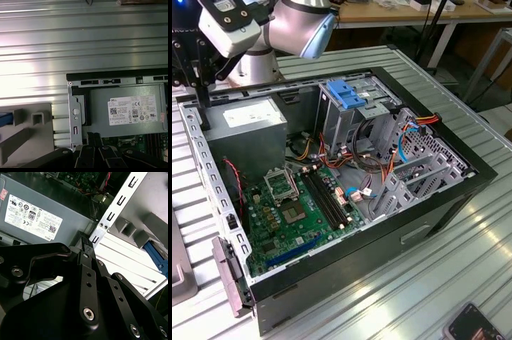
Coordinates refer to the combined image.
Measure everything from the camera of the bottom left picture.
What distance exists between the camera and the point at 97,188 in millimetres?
208

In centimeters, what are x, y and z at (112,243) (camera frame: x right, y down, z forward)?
(7.9, -3.6, 39.6)

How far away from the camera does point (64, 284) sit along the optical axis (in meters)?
0.088

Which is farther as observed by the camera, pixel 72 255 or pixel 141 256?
pixel 141 256

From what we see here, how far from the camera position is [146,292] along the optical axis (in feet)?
1.643

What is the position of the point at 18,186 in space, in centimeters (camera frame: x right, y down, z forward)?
(-8.5, -9.1, 17.3)

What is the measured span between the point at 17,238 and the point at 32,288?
0.319 meters

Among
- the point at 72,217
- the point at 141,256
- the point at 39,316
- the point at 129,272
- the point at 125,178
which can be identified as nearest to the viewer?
the point at 39,316

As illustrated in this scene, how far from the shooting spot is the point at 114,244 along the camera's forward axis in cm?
39.7

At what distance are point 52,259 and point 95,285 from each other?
37mm

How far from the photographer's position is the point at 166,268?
0.262 metres

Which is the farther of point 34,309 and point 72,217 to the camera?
point 72,217

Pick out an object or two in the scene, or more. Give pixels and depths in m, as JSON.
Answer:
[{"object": "grey holder", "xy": [144, 237], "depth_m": 0.352}]

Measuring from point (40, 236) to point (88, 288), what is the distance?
6.15 inches

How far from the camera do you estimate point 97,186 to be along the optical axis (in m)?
0.213

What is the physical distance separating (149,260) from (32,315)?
1.406ft

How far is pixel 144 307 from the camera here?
0.308 ft

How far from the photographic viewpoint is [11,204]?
18.5 centimetres
